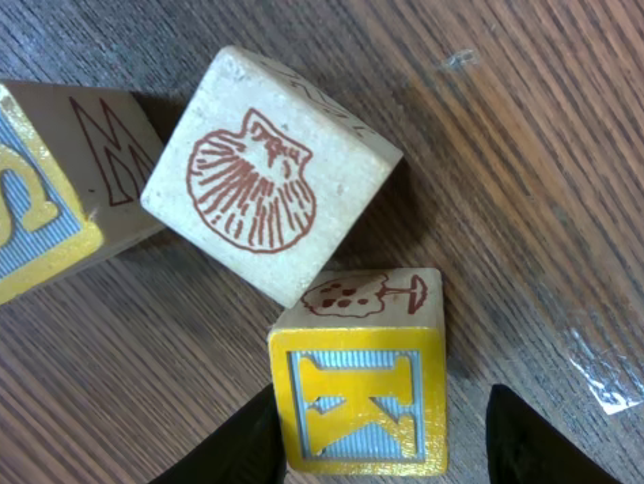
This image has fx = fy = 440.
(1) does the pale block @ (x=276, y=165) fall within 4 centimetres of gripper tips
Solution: No.
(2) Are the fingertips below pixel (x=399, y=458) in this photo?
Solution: No.
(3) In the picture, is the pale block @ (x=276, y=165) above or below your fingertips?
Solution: Above.
